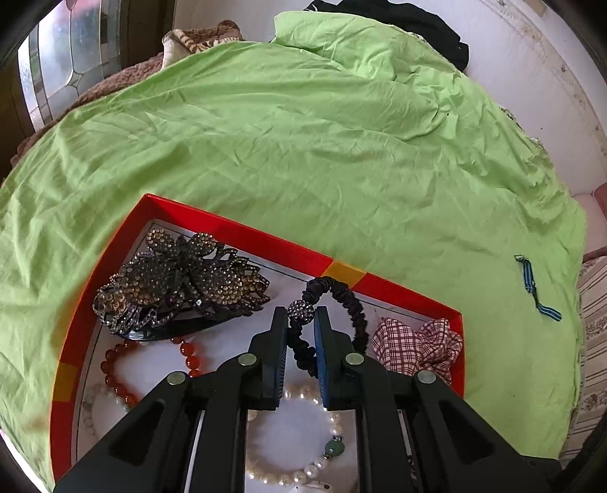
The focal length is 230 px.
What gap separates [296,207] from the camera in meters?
0.185

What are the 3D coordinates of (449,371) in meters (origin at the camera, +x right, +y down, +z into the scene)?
(0.125, 0.099, 0.151)

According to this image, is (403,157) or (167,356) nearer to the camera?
(167,356)

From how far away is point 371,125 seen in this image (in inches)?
11.76

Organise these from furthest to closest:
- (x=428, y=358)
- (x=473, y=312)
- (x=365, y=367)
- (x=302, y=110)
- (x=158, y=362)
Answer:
(x=302, y=110) → (x=473, y=312) → (x=428, y=358) → (x=158, y=362) → (x=365, y=367)

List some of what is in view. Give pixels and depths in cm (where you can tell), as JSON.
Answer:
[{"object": "black elastic bracelet", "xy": [351, 305]}, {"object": "red-rimmed tray", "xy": [266, 237], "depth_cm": 13.9}, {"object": "rhinestone hair clip", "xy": [182, 281]}, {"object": "blue striped watch", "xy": [531, 284]}]

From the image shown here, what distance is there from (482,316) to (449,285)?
73 mm

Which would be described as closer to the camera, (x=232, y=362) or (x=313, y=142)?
(x=232, y=362)

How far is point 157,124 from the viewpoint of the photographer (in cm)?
18.3

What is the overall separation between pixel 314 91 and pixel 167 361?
34.9cm

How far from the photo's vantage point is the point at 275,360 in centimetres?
7.8

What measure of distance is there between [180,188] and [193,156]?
0.035m

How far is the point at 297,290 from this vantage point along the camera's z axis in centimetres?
15.3

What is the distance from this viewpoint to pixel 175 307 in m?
0.104

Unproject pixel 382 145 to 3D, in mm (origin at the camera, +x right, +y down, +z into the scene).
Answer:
(113, -153, 288)

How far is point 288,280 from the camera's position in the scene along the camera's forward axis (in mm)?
154

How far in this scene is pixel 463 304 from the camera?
0.213 meters

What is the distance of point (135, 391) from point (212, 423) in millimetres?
87
